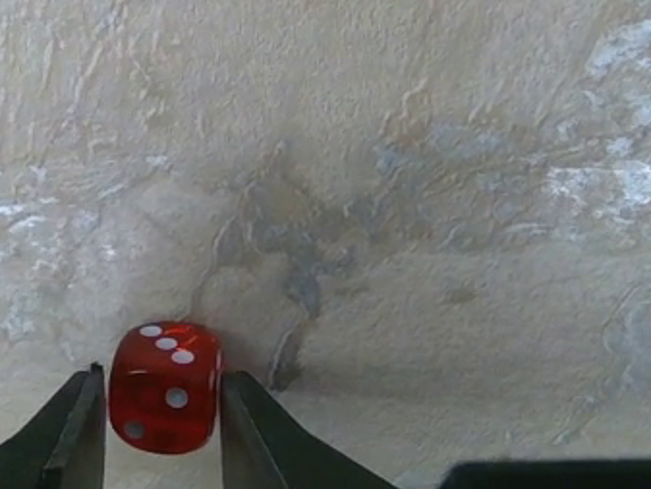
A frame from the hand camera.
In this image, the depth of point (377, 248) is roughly 0.15 m.
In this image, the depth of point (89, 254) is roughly 0.15 m.
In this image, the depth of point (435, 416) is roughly 0.16 m.
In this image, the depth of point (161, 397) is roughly 0.15 m.
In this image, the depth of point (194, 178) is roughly 0.15 m.
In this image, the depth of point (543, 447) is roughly 0.16 m.
